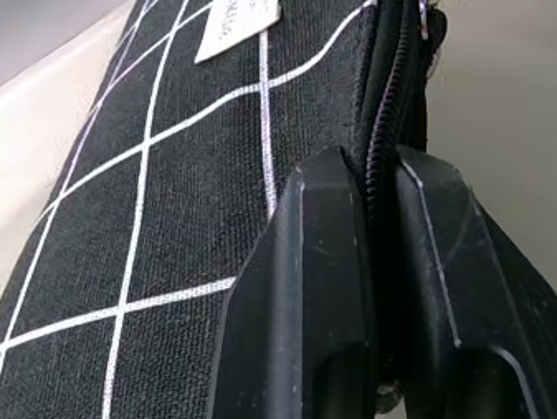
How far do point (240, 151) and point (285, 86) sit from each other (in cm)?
1.7

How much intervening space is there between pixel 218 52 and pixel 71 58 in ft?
0.42

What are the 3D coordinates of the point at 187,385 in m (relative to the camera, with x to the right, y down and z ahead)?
(-0.016, 0.031, 0.120)

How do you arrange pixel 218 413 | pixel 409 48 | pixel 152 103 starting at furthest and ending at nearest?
1. pixel 152 103
2. pixel 409 48
3. pixel 218 413

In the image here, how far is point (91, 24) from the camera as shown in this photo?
290 millimetres

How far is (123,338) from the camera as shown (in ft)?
0.45

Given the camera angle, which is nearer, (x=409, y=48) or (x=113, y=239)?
(x=409, y=48)

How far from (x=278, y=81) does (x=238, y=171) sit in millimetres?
23

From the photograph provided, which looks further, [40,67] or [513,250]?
[40,67]

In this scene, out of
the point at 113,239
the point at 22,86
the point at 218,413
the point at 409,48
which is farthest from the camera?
the point at 22,86

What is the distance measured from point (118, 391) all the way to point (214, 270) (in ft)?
0.10

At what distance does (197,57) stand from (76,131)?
0.273 feet

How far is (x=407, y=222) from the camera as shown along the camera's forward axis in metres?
0.07

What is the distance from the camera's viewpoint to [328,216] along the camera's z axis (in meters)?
0.07

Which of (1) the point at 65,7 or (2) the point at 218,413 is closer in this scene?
(2) the point at 218,413

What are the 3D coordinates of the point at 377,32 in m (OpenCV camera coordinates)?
(0.018, -0.032, 0.116)

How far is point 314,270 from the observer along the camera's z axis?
0.221 feet

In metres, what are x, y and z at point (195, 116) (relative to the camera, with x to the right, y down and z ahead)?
(-0.020, -0.023, 0.160)

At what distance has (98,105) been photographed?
0.739ft

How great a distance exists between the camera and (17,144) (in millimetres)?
238

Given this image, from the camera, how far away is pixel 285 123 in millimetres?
132

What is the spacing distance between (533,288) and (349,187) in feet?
0.08

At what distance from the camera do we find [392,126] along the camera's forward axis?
97 mm
